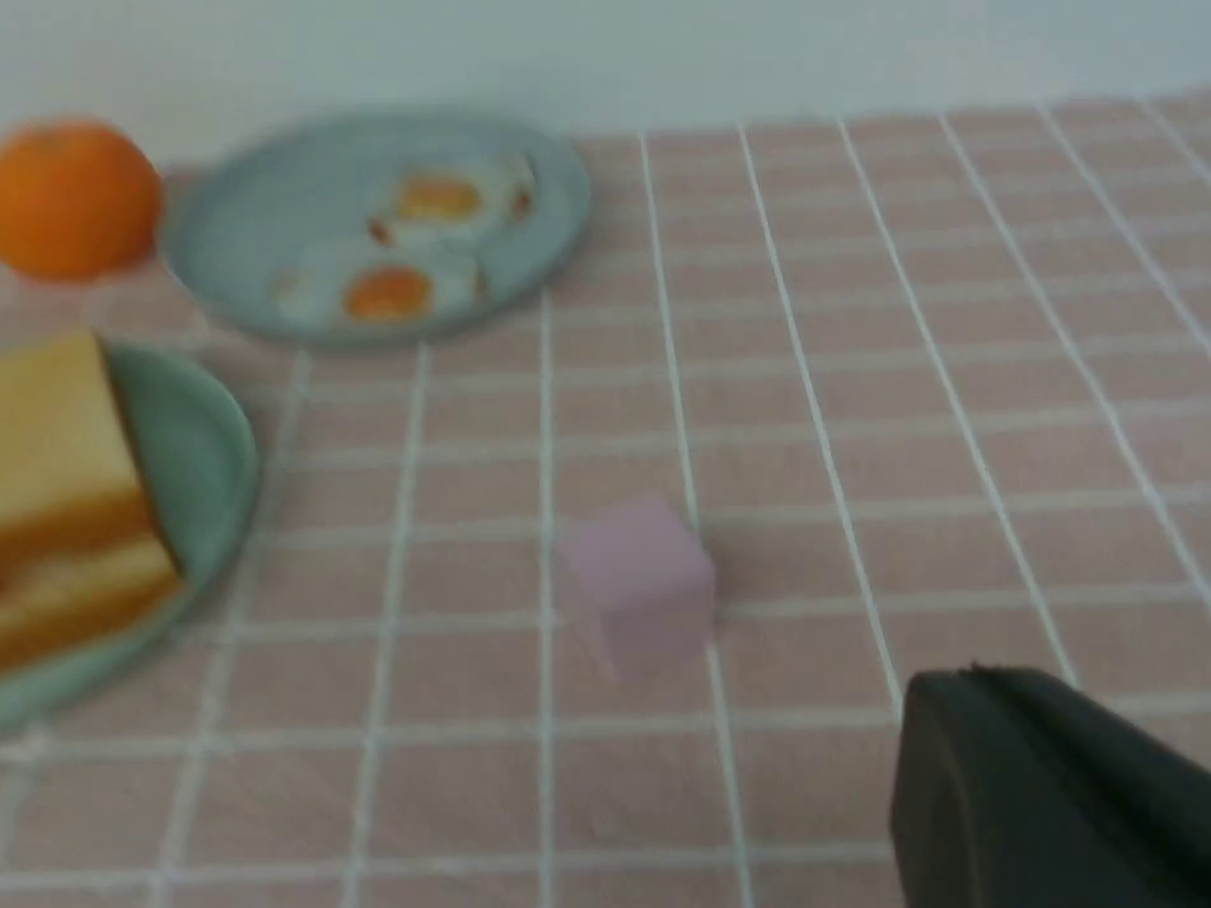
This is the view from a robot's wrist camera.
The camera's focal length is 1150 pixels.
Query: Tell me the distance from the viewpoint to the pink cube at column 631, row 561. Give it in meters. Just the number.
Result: 0.313
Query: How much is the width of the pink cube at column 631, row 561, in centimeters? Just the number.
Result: 4.0
